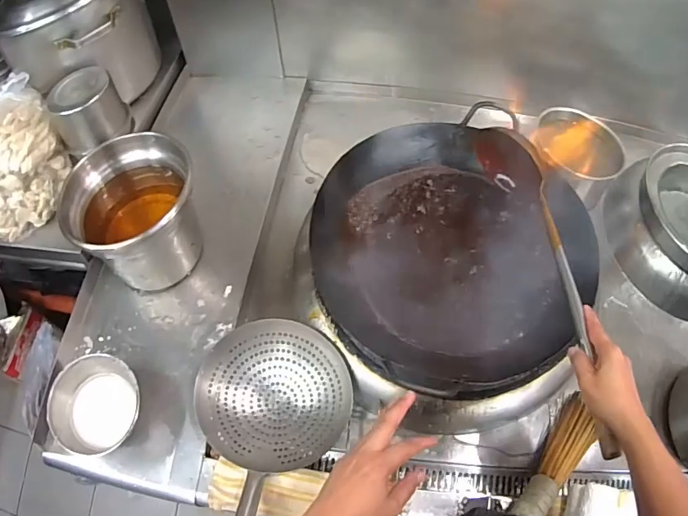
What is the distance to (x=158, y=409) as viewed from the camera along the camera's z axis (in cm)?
74.8

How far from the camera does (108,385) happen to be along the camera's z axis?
700 millimetres

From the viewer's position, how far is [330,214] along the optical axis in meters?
0.77

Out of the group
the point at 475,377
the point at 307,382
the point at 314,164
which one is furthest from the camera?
the point at 314,164

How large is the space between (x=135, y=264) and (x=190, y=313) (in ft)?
0.42

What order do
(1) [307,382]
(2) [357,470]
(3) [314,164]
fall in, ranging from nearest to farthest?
1. (2) [357,470]
2. (1) [307,382]
3. (3) [314,164]

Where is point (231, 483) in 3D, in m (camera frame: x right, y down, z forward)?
(-0.168, 0.333, 0.683)

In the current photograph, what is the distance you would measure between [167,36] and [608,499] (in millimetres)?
1252

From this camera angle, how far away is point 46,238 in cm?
87.2

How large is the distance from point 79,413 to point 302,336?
0.39 metres

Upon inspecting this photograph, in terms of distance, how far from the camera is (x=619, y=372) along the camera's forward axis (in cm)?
49.9

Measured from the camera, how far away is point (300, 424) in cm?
76.9

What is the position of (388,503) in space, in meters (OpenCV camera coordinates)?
(0.046, 0.251, 0.476)

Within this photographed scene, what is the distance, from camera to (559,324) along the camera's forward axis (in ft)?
2.20

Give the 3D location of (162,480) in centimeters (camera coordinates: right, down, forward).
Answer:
(-28.3, 34.3, 69.7)

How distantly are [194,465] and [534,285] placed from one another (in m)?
0.59

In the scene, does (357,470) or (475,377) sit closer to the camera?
(357,470)

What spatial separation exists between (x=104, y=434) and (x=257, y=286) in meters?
0.39

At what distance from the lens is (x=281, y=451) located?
726mm

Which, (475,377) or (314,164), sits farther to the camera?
(314,164)

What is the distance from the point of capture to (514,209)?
0.80 m

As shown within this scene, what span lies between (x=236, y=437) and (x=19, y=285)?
3.913ft
